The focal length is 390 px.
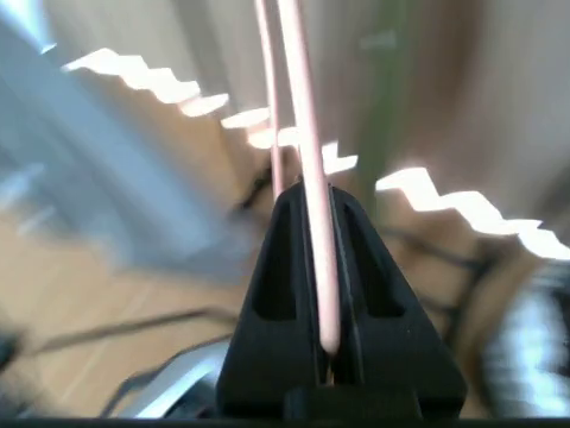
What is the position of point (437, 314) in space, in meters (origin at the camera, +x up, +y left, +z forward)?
(-0.265, -0.403, 1.013)

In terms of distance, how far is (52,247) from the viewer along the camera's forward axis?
1281mm

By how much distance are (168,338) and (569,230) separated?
115.0 cm

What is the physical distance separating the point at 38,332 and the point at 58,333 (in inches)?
2.79

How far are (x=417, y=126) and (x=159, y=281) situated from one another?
849mm

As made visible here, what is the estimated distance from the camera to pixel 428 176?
1.104 m

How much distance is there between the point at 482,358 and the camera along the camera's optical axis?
2.766 ft

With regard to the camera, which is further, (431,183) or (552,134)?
(431,183)

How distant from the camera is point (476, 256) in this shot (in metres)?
1.063

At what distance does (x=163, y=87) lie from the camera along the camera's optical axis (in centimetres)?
127.7

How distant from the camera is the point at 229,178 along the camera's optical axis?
1.267 m

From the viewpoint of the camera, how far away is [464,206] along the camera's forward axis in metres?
1.123

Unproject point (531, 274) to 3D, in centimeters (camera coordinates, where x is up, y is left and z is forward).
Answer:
(-16.1, -66.0, 102.3)

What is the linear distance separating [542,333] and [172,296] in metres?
0.916

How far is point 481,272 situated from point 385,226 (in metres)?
0.284

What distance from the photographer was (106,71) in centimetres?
133.3

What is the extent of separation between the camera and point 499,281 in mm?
1029

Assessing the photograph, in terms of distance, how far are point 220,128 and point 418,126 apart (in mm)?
688

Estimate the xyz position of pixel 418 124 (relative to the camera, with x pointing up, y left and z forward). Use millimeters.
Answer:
(217, -323, 930)
